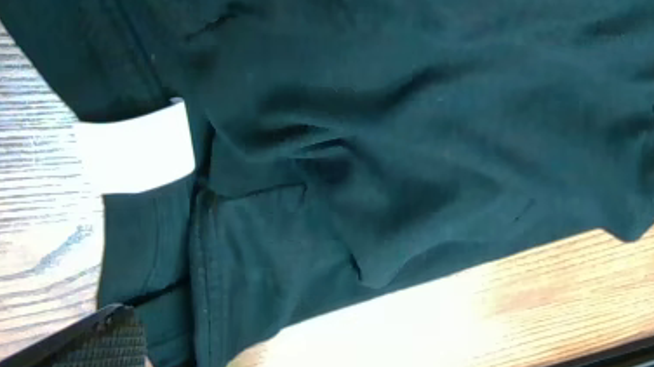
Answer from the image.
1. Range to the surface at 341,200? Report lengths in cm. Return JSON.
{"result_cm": 23.9}
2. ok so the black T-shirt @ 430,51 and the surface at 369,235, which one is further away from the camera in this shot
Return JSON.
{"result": "surface at 369,235"}
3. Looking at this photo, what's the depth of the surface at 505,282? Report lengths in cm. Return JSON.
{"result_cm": 32.3}
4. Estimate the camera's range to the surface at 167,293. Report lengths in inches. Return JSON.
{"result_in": 9.7}
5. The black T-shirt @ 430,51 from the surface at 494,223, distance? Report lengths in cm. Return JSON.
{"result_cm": 11.0}
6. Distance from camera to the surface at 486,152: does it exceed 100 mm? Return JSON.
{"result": true}
